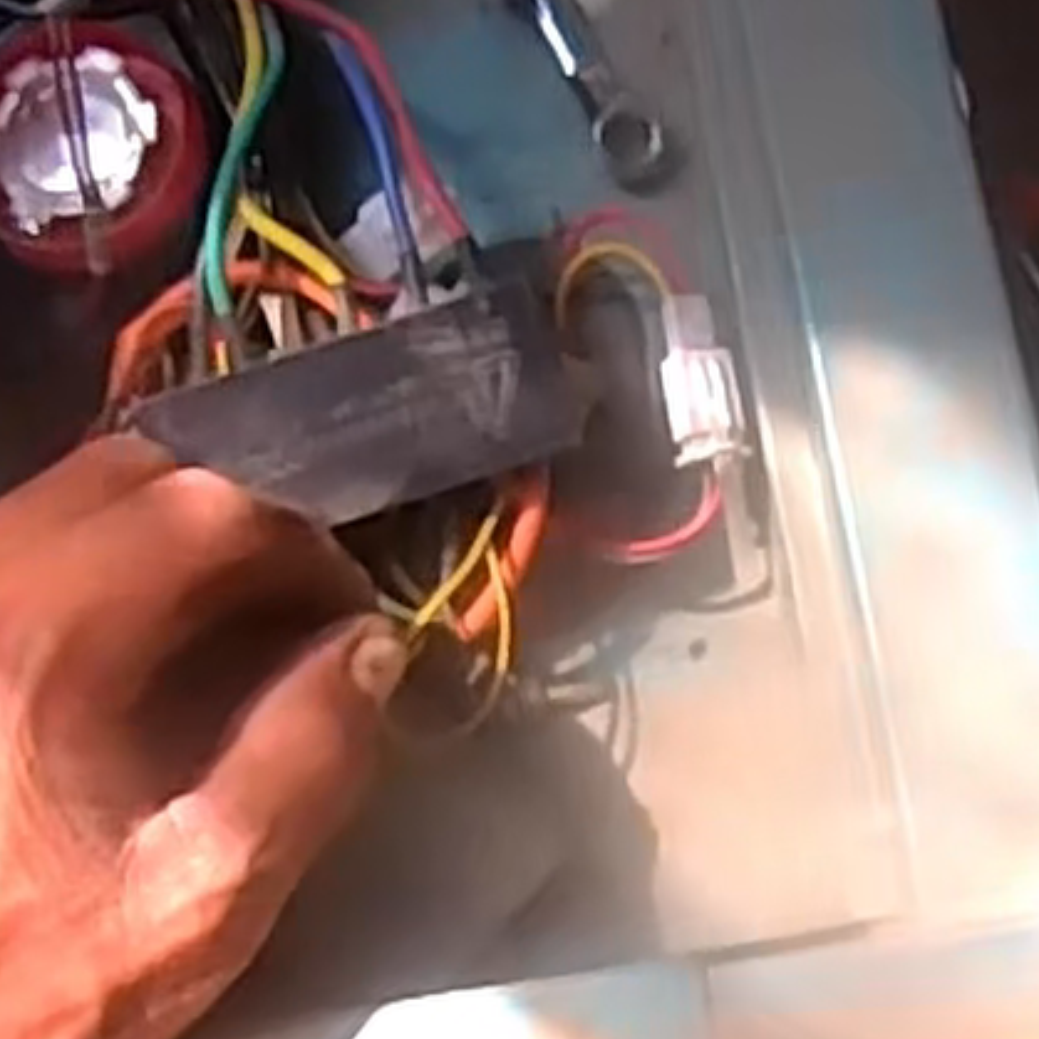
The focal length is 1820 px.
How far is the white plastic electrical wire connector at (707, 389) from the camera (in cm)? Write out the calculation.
Edges: (682, 294), (714, 465)
True size: about 3.5 cm
Apparent size = sqrt((714 - 682)^2 + (465 - 294)^2) = 174 px
Distance from the camera = focal length * true size / apparent size = 1820 * 3.5 / 174 = 36.6 cm
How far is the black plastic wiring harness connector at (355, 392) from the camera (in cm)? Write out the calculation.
Edges: (148, 442), (550, 306)
True size: about 8.1 cm
Apparent size = sqrt((550 - 148)^2 + (442 - 306)^2) = 424 px
Distance from the camera = focal length * true size / apparent size = 1820 * 8.1 / 424 = 34.8 cm
